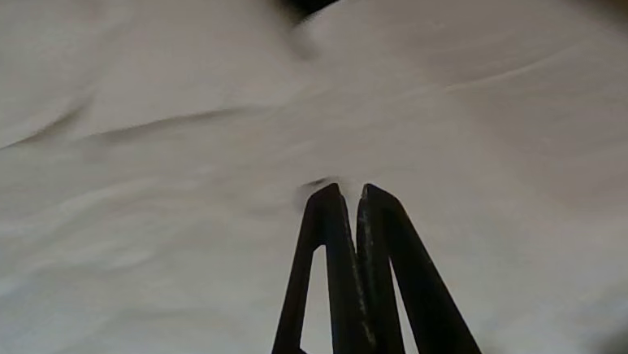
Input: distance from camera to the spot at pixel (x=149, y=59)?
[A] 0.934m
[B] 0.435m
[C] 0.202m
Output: [A] 0.934m
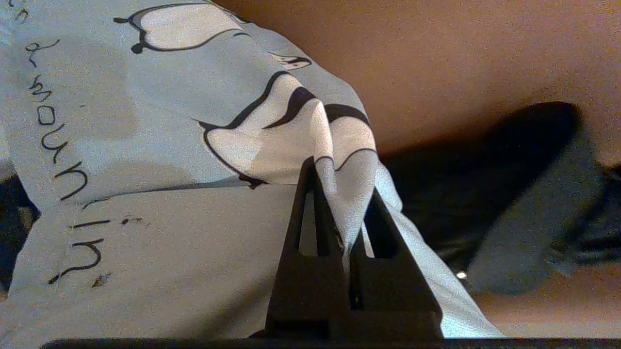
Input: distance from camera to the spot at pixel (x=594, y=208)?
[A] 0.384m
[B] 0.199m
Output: [A] 0.384m
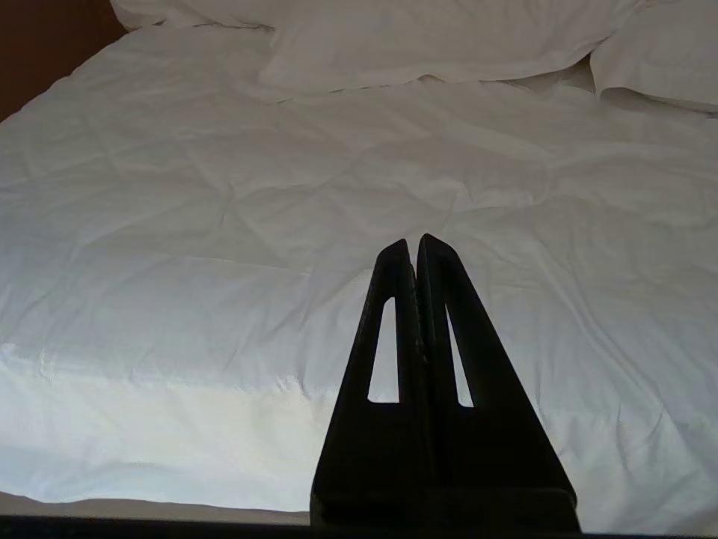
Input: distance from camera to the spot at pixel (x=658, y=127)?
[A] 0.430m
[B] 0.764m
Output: [B] 0.764m
